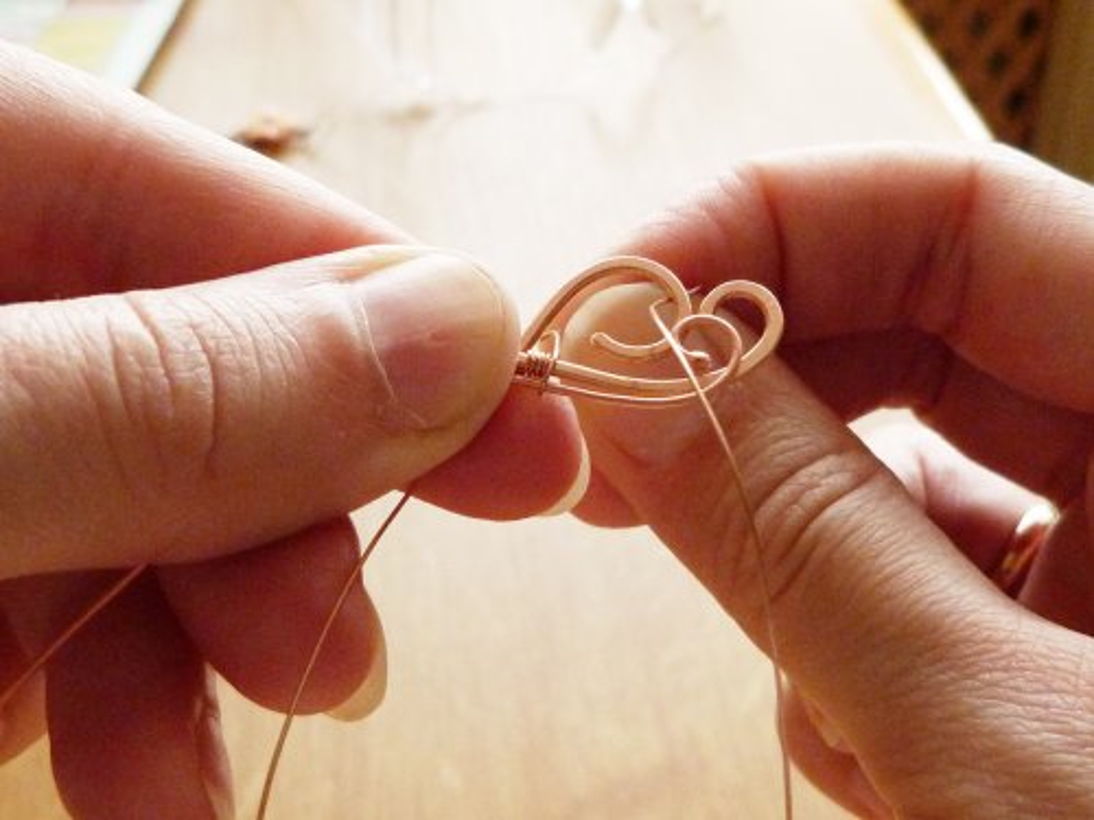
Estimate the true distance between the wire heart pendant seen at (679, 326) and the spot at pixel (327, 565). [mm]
38

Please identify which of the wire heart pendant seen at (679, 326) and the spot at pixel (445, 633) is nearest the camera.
wire heart pendant seen at (679, 326)

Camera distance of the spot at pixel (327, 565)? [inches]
6.1

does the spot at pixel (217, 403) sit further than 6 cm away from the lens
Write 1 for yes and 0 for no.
1

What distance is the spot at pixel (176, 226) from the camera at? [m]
0.161

